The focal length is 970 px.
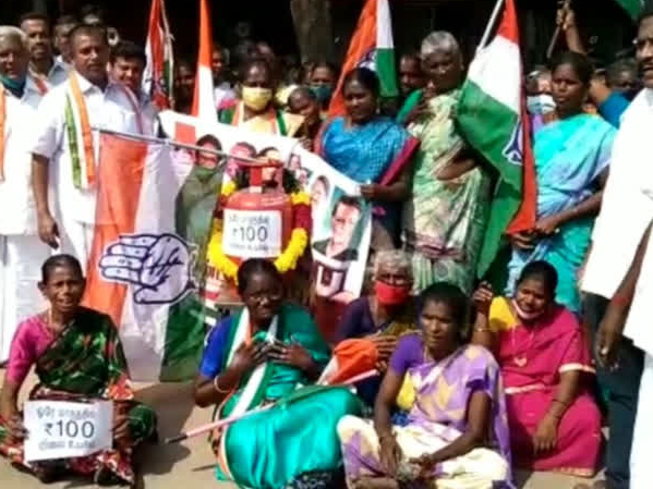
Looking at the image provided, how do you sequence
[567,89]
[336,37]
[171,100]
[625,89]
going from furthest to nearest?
[336,37] → [171,100] → [625,89] → [567,89]

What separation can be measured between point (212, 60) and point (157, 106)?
0.47 meters

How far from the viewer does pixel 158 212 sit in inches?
179

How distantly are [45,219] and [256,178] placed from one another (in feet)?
3.43

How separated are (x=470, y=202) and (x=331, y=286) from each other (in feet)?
2.53

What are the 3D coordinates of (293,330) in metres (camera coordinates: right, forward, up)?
(-0.13, 3.98, -0.35)

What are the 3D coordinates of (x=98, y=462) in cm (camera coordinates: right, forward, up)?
(-89, 379, -85)

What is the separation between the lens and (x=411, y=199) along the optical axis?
14.9 ft

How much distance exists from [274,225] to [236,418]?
1.02m

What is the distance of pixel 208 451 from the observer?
4144mm

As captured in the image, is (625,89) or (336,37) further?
(336,37)

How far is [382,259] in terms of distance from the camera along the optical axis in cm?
409

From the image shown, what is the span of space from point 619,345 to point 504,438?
0.78 metres

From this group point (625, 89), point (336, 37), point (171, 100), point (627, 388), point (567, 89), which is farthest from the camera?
point (336, 37)

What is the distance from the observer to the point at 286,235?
4561mm

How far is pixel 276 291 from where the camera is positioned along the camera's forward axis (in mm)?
3891

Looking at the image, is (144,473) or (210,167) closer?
(144,473)

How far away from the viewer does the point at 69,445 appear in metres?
3.71

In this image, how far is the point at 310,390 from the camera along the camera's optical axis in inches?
152

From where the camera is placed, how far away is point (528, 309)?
13.5 feet

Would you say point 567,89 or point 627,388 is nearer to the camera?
point 627,388

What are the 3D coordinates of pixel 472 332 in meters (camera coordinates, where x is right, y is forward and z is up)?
(0.64, 4.25, -0.38)

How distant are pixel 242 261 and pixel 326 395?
88 cm
